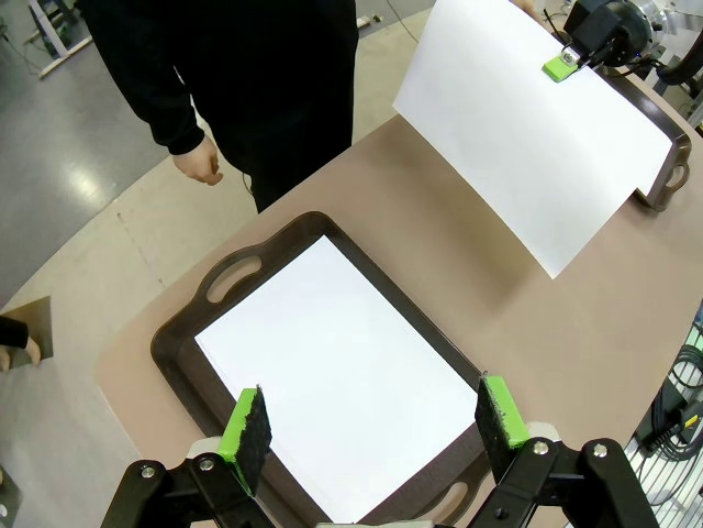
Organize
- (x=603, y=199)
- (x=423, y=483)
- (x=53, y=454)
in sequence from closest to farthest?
1. (x=603, y=199)
2. (x=423, y=483)
3. (x=53, y=454)

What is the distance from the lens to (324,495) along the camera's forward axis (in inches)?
16.15

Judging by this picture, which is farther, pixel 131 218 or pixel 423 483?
pixel 131 218

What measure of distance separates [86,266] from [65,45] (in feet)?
6.744

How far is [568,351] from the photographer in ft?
1.541

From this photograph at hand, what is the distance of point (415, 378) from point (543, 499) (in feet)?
1.247

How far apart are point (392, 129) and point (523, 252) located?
27.4cm

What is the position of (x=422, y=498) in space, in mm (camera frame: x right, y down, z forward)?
(89, 273, 407)

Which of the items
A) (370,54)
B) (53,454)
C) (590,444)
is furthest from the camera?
(370,54)

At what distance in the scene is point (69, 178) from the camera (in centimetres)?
168.9

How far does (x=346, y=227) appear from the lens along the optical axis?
1.758 ft

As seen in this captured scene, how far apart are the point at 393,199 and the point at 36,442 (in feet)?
5.893

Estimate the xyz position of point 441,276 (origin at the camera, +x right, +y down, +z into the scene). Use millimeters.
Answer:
(123, 13, 510)

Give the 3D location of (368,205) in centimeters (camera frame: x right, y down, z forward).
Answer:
(3.0, -8.6, 54.7)

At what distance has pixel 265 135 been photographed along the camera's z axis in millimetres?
693

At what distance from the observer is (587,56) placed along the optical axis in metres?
0.306

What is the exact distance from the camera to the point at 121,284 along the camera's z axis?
4.827 feet

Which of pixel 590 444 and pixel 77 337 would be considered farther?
pixel 77 337

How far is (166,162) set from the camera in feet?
5.526

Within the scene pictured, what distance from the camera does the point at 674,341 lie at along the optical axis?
1.530 ft

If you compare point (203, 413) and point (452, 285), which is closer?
point (203, 413)

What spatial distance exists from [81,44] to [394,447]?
3163 mm

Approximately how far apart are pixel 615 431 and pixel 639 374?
94 mm
